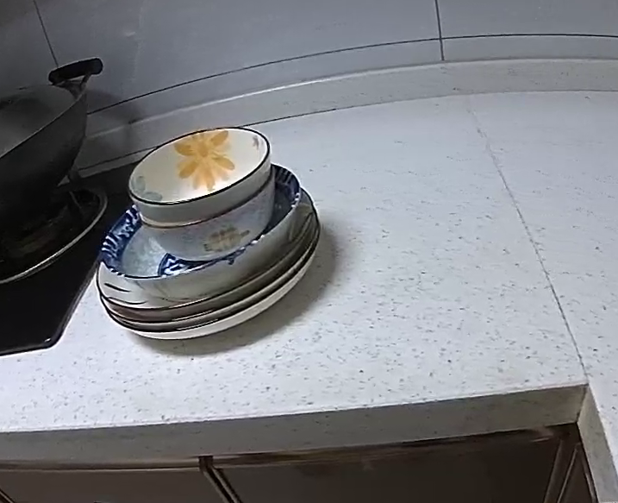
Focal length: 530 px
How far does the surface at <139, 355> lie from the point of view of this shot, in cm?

Looks like 40.4 cm.

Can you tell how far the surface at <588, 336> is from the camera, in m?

Somewhere near 0.319 m.

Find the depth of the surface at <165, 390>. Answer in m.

It's roughly 0.365 m from the lens.

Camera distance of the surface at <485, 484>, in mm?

372 mm.

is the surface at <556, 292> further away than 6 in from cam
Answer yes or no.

Yes

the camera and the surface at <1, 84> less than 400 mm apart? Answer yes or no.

No

